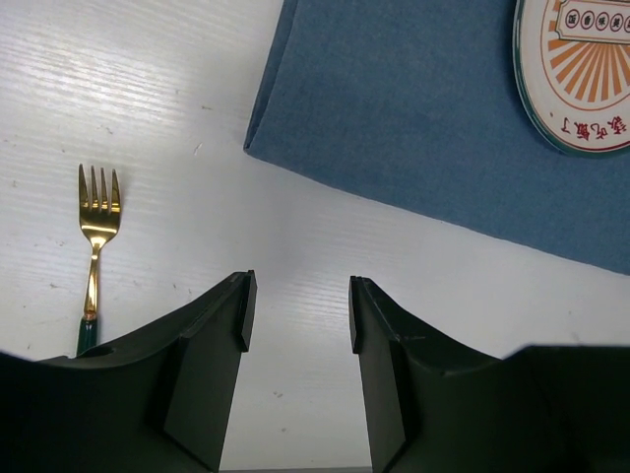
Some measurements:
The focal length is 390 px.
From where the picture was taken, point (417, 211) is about 11.8 in away.
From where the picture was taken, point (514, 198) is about 12.6 in away.
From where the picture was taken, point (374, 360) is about 3.9 in away.
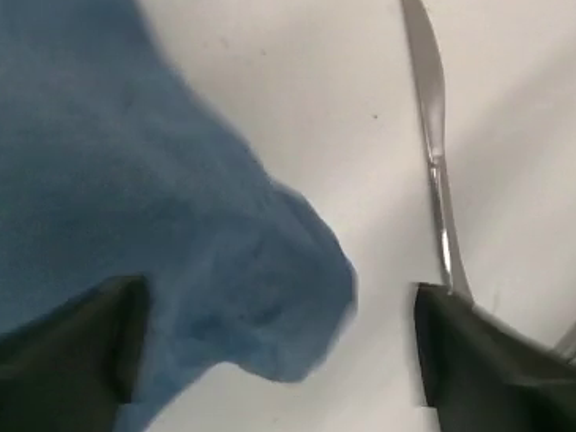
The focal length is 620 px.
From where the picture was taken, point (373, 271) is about 15.4 in away.
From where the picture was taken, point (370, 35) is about 14.7 in away.
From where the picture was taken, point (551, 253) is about 18.7 in away.
